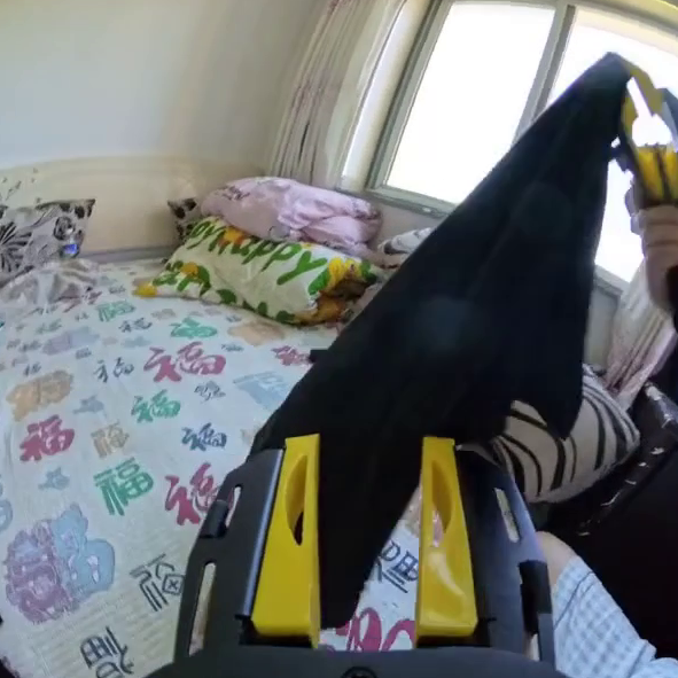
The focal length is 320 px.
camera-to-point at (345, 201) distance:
154 cm
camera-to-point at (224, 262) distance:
144 cm
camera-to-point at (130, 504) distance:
44 cm
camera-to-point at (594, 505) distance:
54 cm
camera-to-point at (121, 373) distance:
77 cm
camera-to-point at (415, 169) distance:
182 cm
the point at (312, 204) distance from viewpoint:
144 cm
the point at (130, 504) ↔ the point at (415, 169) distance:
205 cm
